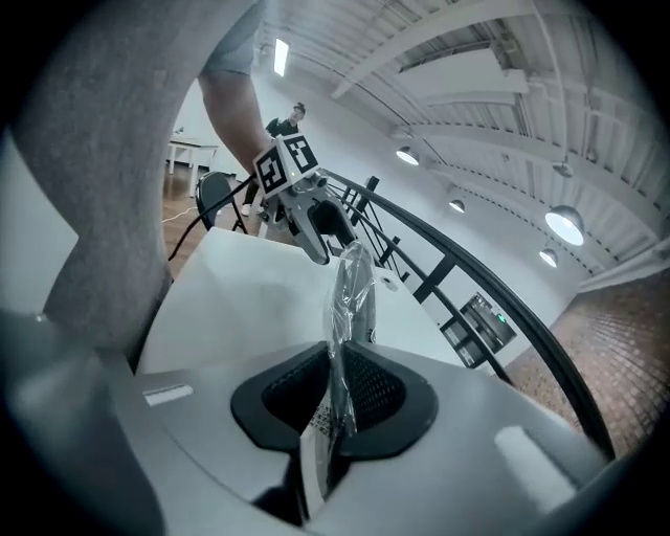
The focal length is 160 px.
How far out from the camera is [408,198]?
4.986m

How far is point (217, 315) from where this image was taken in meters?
0.178

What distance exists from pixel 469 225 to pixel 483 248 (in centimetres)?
93.9

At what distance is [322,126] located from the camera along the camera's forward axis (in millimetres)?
3197

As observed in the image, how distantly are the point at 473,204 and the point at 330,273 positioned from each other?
655.6 cm

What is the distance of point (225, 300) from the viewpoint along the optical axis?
0.201 m

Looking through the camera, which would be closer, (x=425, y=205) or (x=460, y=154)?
(x=460, y=154)

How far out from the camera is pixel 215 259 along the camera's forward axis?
25.1cm

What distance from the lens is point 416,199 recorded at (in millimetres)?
5066

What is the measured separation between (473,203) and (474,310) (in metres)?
3.700

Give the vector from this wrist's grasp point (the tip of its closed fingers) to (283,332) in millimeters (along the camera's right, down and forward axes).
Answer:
(-71, 46, 103)

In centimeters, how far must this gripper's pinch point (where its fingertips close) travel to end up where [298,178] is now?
19.1

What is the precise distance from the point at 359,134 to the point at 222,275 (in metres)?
4.818

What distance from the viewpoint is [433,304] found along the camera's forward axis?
15.540 feet

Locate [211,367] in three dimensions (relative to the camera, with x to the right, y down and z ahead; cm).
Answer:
(-13.8, 11.4, 12.6)

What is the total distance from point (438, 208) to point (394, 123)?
145.18 inches

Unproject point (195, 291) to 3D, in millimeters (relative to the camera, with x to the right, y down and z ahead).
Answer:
(-210, 41, 184)

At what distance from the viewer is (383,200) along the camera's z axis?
112.2 cm

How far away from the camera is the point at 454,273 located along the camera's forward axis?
4.752 m

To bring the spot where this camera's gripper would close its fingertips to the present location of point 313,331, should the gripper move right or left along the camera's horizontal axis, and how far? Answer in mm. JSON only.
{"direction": "left", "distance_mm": 31}

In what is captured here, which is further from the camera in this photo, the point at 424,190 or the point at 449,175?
the point at 424,190

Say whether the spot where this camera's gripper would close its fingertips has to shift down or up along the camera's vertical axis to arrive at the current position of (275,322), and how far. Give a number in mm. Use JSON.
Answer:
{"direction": "down", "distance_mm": 34}

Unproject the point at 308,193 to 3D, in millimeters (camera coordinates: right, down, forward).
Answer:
(-45, -109, 230)

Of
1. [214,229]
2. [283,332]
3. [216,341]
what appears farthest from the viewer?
[214,229]

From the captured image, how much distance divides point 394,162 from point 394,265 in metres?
3.351

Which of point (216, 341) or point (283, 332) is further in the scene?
point (283, 332)

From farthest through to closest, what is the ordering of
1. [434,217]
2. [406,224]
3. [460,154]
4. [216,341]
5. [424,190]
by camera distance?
[434,217] → [424,190] → [460,154] → [406,224] → [216,341]
